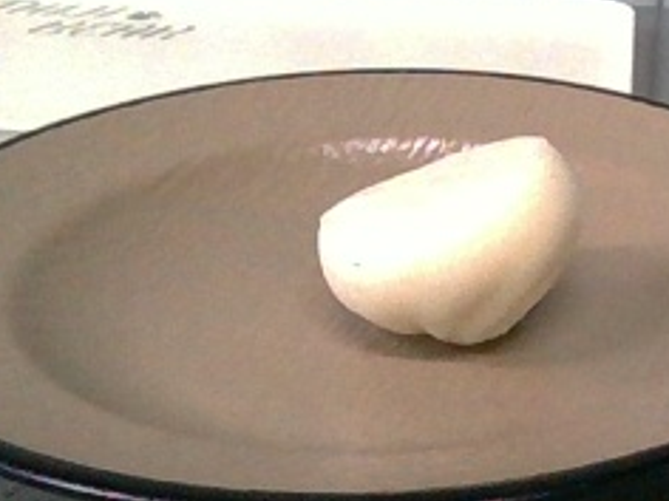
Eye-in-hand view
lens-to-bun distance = 23 cm
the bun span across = 5 cm
